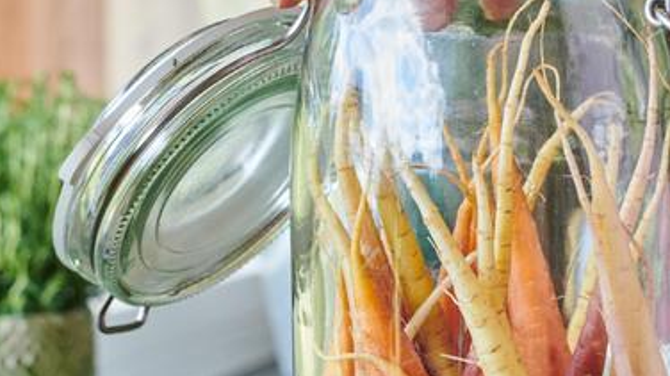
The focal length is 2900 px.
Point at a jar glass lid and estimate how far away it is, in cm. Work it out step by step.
Pixel: (186, 163)
Edges: (100, 287), (296, 9)
Span in pixels = √((296 − 100)² + (287 − 9)²) = 340 px
Actual span ≈ 9.0 cm
Depth = focal length × actual span / span in pixels = 2900 × 9.0 / 340 = 76.8 cm
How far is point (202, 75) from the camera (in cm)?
75.4
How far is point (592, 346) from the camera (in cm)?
73.8
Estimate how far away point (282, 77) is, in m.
0.785
